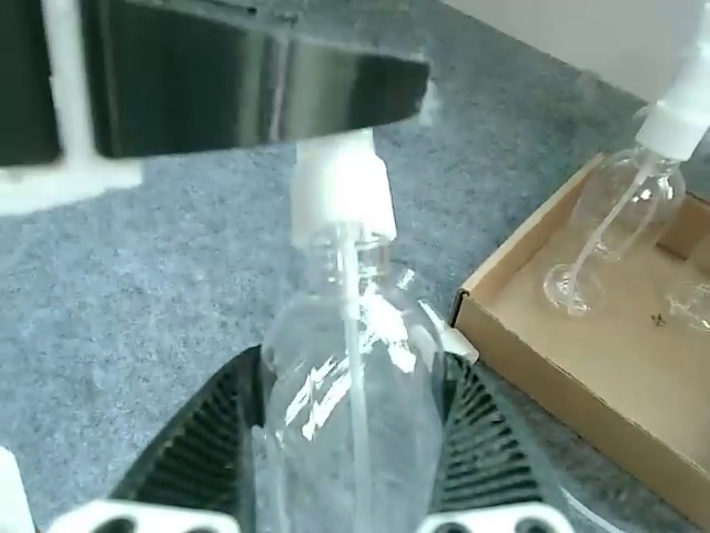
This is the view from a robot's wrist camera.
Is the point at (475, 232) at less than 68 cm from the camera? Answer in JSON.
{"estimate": true}
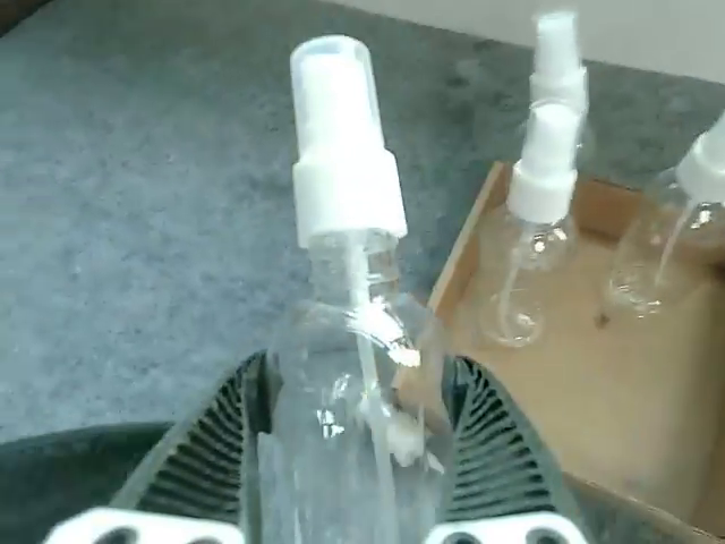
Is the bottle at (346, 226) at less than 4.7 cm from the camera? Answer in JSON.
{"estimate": false}
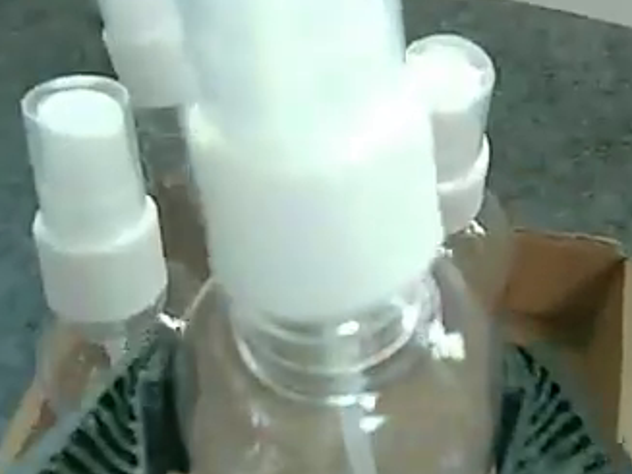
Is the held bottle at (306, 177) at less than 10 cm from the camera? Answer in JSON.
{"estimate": true}
